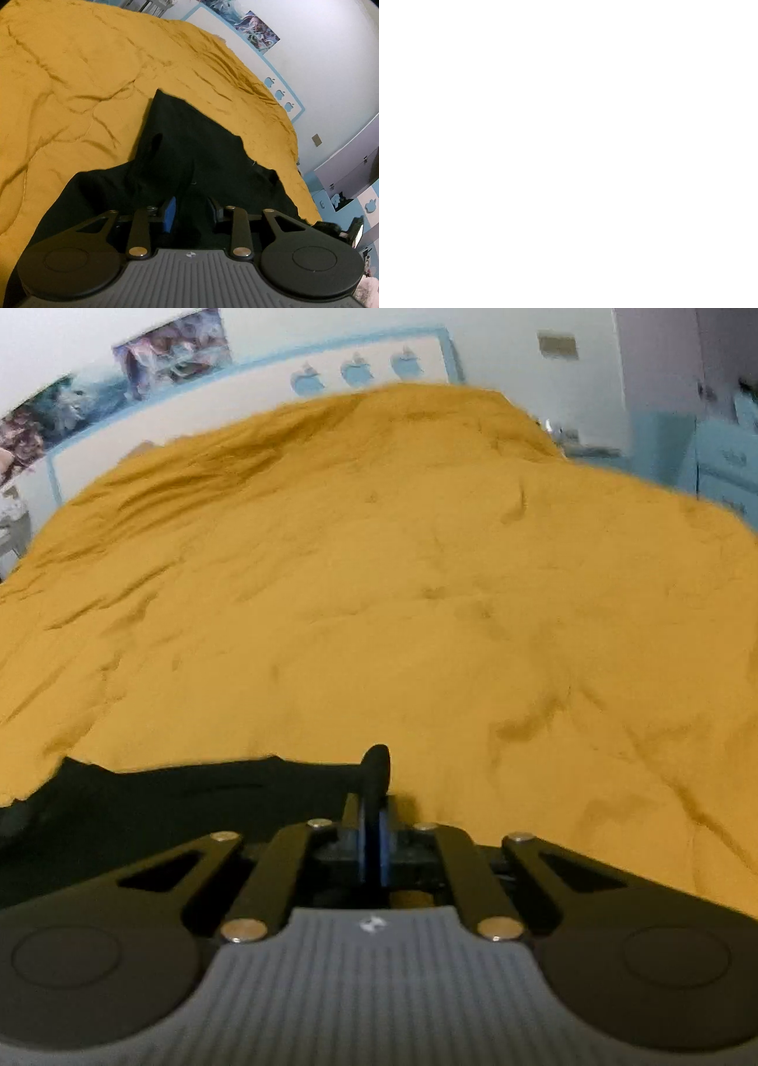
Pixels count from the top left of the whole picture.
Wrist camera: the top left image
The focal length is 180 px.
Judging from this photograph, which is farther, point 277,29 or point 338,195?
point 338,195

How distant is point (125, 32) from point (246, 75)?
1154 millimetres

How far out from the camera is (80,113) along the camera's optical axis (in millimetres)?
151

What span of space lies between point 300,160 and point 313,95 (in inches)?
33.89

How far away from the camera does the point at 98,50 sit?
0.790 feet

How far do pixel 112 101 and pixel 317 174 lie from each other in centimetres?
206.0

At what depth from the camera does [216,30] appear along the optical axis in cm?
140.5

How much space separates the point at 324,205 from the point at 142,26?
2.22m

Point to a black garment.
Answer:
(189, 154)

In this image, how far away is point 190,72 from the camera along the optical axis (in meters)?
0.63

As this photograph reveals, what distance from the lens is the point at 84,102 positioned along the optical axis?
0.16 meters

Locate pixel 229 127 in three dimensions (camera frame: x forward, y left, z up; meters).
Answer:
(0.486, -0.107, 0.081)

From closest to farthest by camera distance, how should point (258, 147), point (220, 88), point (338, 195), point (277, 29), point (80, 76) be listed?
point (80, 76)
point (258, 147)
point (220, 88)
point (277, 29)
point (338, 195)

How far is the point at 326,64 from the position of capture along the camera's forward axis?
1.31 metres

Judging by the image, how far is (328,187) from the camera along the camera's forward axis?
5.395ft

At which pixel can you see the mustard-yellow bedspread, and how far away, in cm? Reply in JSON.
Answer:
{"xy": [71, 82], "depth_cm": 15.9}

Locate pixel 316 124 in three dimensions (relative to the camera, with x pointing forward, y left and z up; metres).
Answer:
(1.699, -1.485, 0.381)

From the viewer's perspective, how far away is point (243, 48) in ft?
4.78

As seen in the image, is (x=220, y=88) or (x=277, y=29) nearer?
(x=220, y=88)
